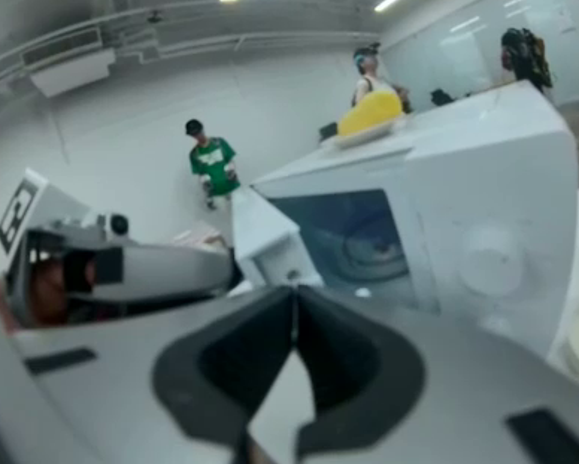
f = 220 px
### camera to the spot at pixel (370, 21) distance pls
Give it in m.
3.655 meters.

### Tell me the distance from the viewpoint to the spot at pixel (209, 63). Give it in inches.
I'd say 104.5 inches.

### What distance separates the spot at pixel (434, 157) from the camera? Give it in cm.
Estimated at 11.5 centimeters.

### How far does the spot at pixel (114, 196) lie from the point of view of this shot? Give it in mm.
It's 2418 millimeters away.

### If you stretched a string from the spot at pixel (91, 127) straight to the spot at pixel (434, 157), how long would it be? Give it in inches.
About 139.6 inches.

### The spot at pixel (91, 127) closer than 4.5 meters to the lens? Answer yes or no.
Yes

